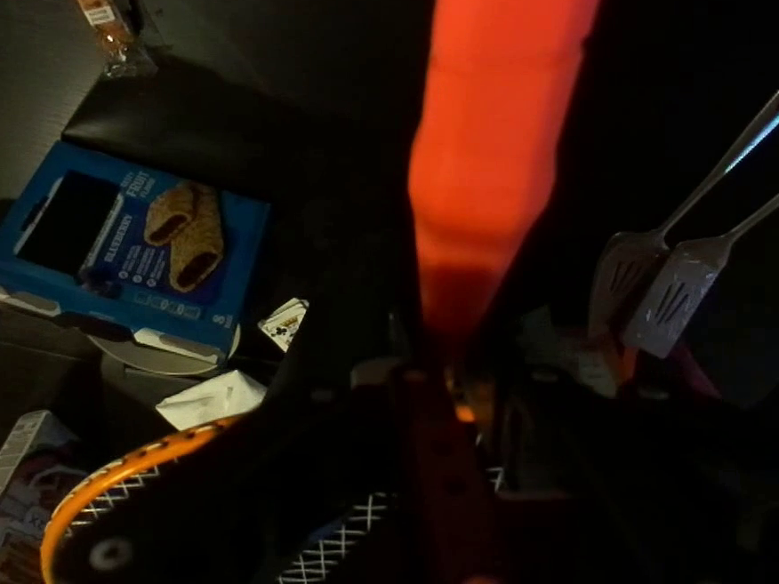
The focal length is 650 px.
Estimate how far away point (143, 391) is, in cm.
85.3
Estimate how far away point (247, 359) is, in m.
0.786
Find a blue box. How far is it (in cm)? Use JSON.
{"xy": [137, 247], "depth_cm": 55.8}
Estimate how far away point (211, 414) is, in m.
0.827
